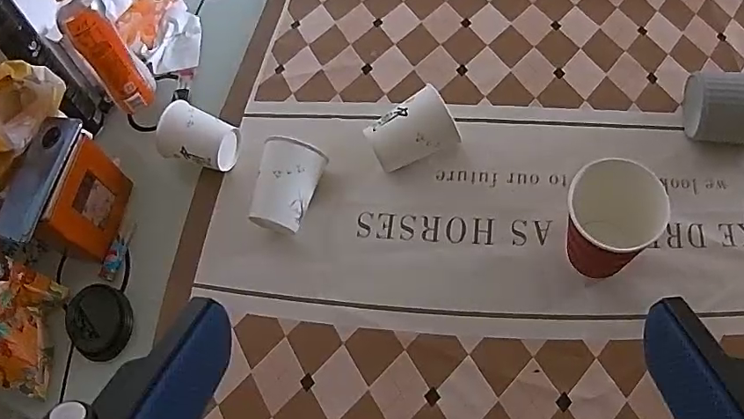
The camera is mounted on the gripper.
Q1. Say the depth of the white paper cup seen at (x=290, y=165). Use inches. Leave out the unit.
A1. 21.6

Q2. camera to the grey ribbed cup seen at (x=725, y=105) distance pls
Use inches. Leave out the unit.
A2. 20.9

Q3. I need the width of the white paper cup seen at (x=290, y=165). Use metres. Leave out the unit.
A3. 0.061

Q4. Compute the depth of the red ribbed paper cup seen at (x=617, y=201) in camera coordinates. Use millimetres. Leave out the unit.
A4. 482

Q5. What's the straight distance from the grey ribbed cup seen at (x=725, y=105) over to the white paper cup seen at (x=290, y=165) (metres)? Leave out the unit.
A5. 0.475

